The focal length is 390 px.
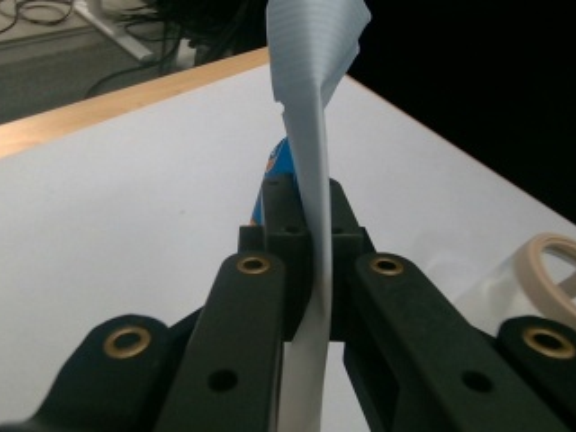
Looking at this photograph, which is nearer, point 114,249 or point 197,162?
point 114,249

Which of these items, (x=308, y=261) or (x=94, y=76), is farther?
(x=94, y=76)

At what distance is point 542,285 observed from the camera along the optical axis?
254 mm

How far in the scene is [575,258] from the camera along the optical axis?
0.290 m

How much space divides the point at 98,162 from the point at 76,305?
0.135m

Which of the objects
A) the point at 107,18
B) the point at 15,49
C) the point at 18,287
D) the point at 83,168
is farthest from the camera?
the point at 107,18

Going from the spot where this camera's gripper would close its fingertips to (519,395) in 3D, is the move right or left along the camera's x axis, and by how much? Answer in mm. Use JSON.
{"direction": "right", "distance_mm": 24}

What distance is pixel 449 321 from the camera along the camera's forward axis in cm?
6.4

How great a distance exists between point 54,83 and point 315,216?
159.5 centimetres

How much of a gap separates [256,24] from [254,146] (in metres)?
1.285

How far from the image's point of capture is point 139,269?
0.278 metres

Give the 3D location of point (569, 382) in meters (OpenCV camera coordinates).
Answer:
(0.039, 0.023, 0.055)

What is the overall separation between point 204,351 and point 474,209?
1.474 feet

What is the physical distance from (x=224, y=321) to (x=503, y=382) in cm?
4.0

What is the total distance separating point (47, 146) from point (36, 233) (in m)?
0.094

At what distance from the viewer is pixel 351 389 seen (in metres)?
0.267

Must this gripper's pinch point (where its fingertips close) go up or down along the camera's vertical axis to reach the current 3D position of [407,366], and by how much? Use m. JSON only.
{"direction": "down", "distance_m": 0.020}

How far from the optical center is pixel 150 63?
1629 millimetres

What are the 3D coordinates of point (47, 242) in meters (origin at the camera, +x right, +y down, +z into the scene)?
(-0.171, 0.019, 0.269)

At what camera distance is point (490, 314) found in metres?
0.294

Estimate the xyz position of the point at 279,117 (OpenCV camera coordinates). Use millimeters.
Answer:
(-10, -113, 449)

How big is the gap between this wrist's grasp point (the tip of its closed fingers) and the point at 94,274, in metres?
0.210

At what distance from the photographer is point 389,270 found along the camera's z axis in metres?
0.079

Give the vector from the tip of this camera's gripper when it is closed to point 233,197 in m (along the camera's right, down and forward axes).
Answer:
(-0.055, -0.019, 0.239)

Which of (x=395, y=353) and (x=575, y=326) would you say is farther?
(x=575, y=326)

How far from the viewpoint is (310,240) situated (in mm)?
89

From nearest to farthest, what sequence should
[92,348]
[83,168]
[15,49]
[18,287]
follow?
1. [92,348]
2. [18,287]
3. [83,168]
4. [15,49]
